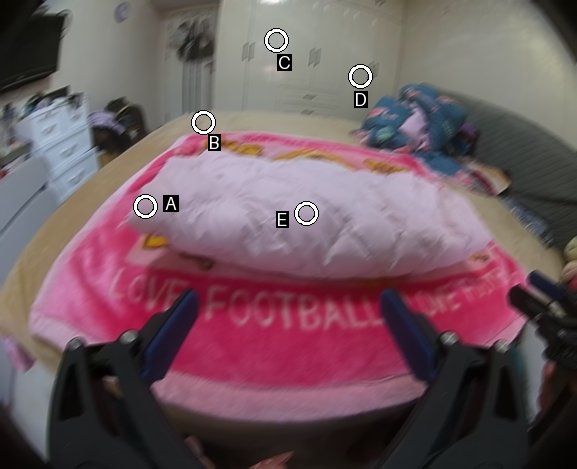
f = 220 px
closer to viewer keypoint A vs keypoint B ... Keypoint A
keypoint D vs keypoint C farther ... Keypoint D
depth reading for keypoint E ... 0.255 m
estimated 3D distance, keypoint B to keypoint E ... 1.211 m
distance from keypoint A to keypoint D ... 3.063 m
